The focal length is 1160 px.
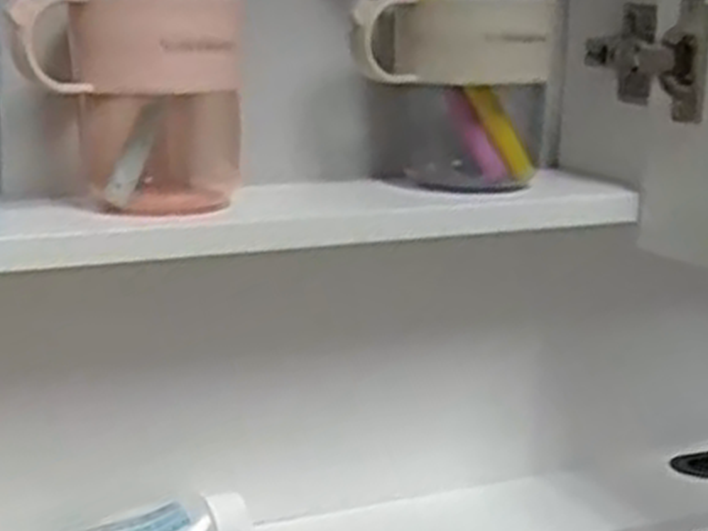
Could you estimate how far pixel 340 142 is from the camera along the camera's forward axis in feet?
2.159

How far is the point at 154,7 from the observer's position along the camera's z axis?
1.733 feet

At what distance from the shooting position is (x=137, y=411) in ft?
2.371

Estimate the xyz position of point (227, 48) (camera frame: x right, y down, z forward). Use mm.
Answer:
(-58, -99, 535)

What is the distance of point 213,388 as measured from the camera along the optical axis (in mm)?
733

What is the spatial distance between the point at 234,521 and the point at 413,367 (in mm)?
172

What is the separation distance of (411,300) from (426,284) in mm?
14

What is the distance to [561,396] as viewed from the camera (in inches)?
28.77

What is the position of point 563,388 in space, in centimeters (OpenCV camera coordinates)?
(12.9, 7.6, 72.9)

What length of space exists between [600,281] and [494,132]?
4.28 inches

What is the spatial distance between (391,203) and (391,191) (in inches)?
0.46

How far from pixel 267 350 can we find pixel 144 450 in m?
0.101

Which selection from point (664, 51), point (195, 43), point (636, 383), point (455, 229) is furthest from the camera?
point (636, 383)

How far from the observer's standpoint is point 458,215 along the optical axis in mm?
670

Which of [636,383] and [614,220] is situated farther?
[636,383]

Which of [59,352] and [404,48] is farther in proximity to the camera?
[59,352]

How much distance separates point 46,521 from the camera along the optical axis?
0.709 m

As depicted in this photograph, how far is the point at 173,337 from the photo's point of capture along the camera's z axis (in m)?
0.718

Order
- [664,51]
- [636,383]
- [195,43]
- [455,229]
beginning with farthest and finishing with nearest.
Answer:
[636,383] > [455,229] > [664,51] > [195,43]

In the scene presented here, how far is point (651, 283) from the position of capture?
65.4 cm

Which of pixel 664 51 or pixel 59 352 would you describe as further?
pixel 59 352

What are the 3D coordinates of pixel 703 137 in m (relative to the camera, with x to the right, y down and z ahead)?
(0.170, -0.062, 0.587)

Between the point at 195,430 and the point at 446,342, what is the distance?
16.9 cm
